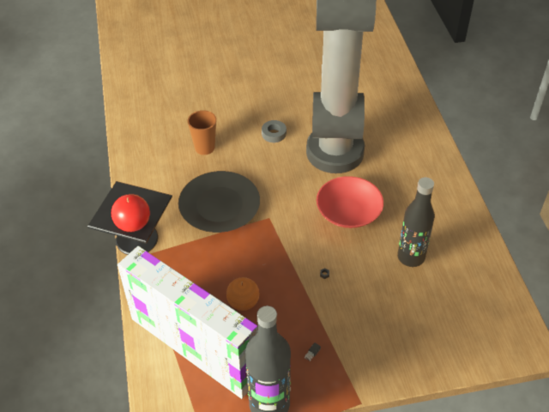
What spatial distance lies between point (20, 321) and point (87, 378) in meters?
0.34

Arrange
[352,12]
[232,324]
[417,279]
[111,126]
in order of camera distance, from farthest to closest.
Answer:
[111,126], [417,279], [352,12], [232,324]

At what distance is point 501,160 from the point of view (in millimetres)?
3148

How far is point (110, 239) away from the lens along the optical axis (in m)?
2.90

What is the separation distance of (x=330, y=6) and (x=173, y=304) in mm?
645

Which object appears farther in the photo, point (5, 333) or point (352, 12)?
point (5, 333)

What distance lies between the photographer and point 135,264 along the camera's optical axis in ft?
4.72

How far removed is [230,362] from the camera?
4.554 ft

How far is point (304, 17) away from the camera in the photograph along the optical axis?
7.346ft

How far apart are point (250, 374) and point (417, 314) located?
420mm

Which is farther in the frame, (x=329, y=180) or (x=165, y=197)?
(x=329, y=180)

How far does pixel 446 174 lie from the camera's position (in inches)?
72.22

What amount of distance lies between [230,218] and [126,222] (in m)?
0.27

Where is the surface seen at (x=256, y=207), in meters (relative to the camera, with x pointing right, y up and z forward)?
(-0.041, -0.003, 1.753)

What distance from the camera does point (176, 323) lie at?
143.7 centimetres

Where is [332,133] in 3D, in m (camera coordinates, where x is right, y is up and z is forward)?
(0.130, 0.163, 1.761)

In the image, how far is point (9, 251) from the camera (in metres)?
2.87
